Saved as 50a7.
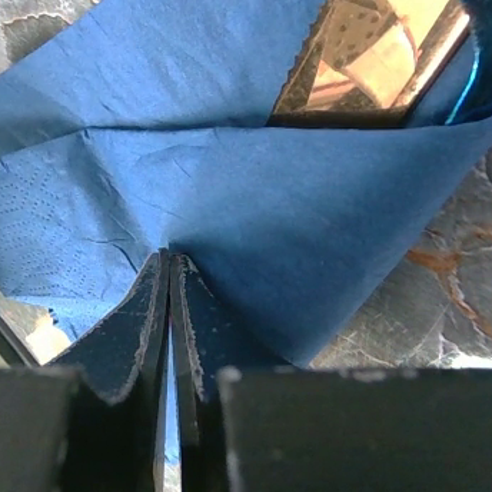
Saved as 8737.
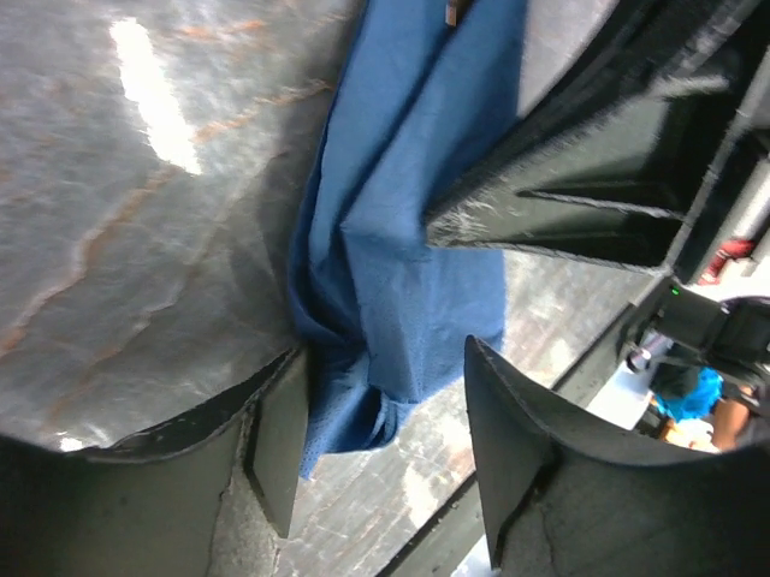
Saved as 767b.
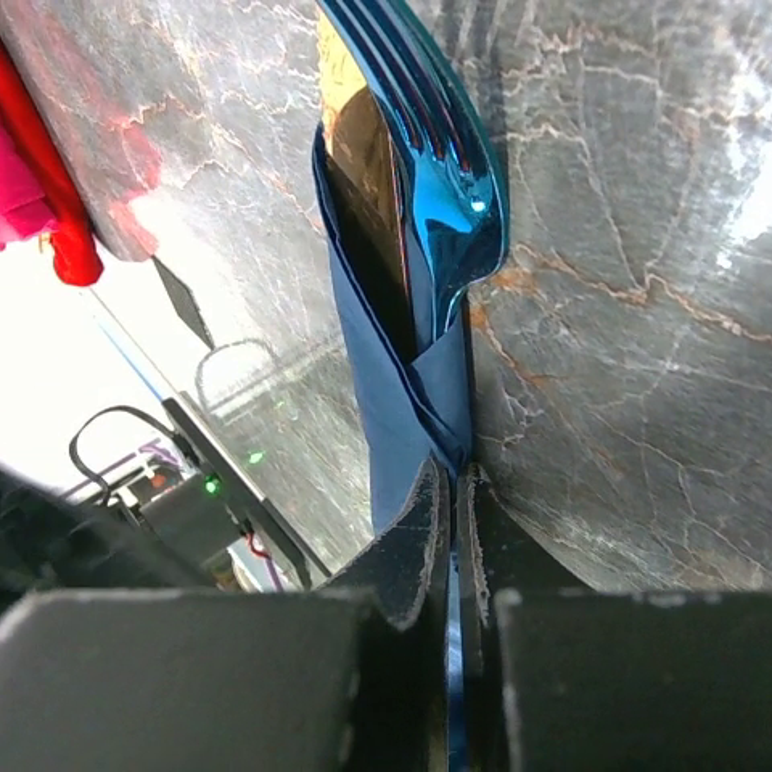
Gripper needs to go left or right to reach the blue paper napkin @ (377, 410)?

left

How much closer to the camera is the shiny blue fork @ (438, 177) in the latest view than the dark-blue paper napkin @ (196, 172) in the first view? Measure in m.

0.021m

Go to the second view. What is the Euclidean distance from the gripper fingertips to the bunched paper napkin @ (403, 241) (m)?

0.038m

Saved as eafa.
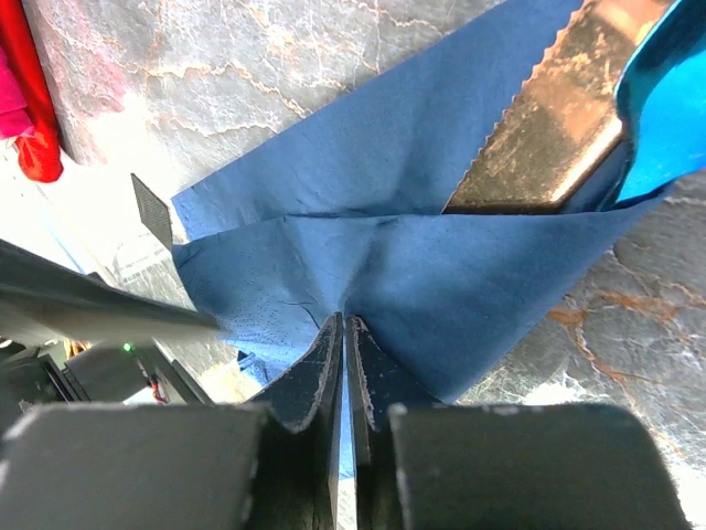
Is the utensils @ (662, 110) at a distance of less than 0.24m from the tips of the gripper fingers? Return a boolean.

true

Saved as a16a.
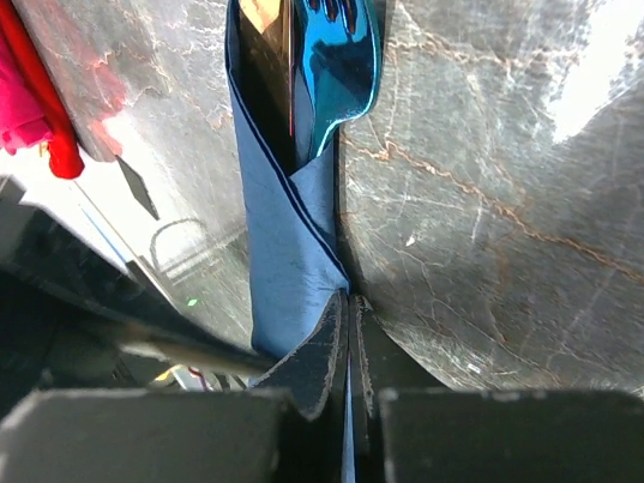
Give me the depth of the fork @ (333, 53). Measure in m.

0.095m

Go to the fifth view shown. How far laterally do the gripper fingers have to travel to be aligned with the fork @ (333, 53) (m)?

0.003m left

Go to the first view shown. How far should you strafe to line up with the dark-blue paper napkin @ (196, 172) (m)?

0.005m right

